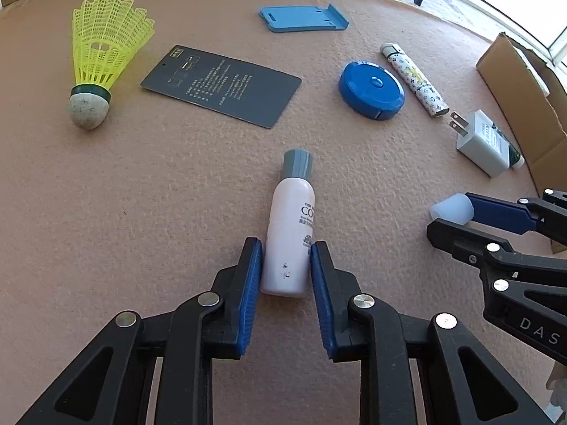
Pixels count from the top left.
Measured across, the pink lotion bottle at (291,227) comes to 0.020 m.
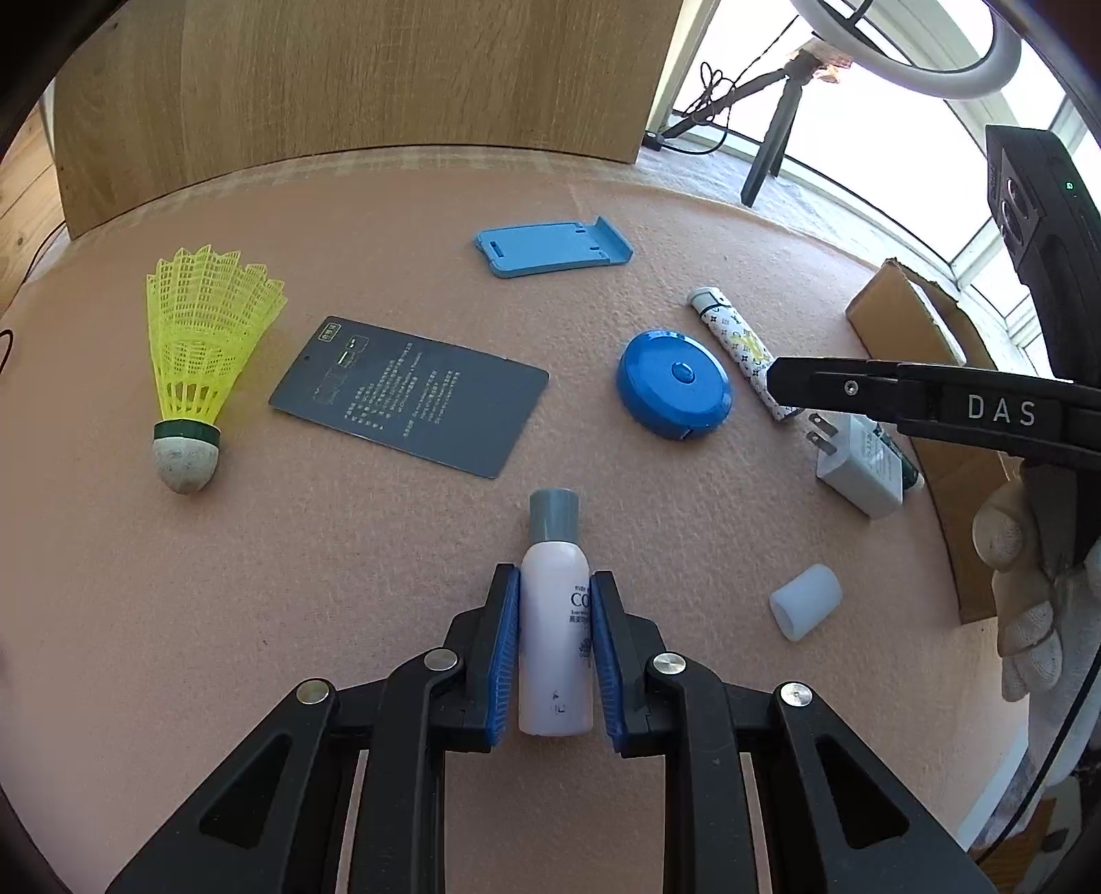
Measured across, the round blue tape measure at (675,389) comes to 0.049 m.
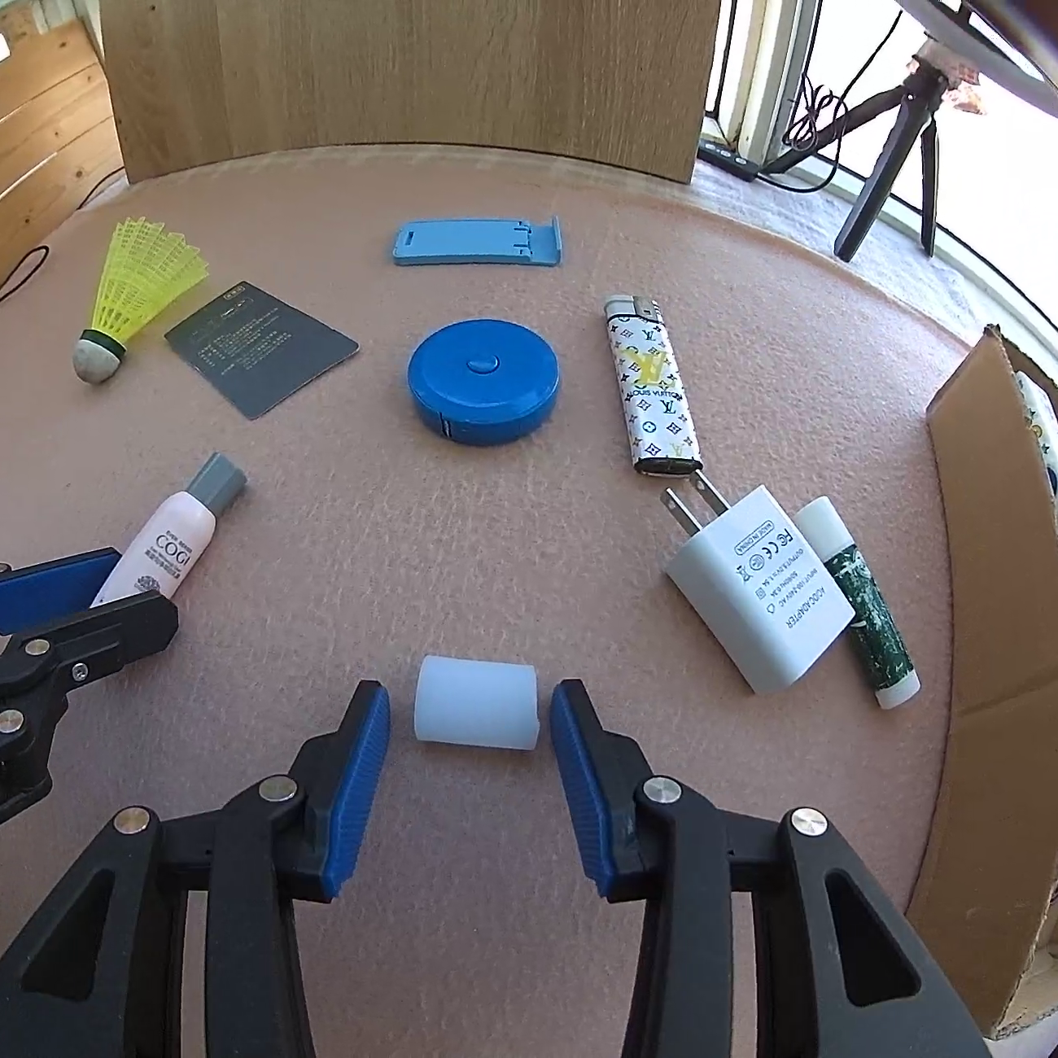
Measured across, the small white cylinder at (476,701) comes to 0.030 m.
